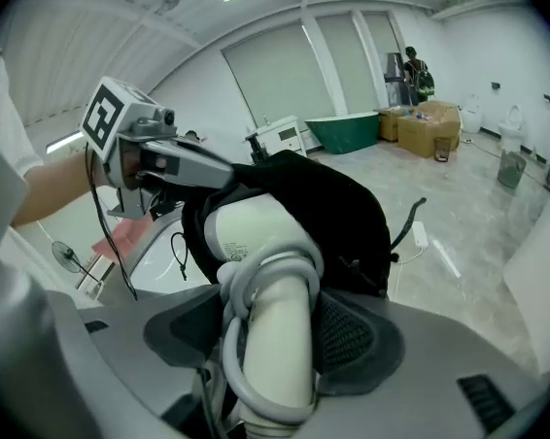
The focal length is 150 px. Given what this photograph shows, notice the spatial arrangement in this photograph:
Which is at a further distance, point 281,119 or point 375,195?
point 281,119

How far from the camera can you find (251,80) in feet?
6.944

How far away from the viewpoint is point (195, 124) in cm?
254.5

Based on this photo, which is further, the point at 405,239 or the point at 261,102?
the point at 261,102

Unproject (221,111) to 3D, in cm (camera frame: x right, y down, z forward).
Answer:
(-106.6, -215.8, 242.5)

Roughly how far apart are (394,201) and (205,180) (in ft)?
5.007

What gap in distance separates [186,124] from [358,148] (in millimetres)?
3434

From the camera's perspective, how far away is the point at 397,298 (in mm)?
634

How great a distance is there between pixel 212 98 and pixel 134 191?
10.997ft

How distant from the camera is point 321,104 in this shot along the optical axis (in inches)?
91.96

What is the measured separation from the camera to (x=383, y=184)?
53.08 inches

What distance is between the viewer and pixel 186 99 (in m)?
2.214

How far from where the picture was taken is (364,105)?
2.204m

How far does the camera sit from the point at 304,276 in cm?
7.4

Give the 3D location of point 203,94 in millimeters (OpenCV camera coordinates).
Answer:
(-1407, -2476, 2199)

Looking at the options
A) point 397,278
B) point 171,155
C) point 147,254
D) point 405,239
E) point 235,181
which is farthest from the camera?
point 405,239

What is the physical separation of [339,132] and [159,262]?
2.588 metres
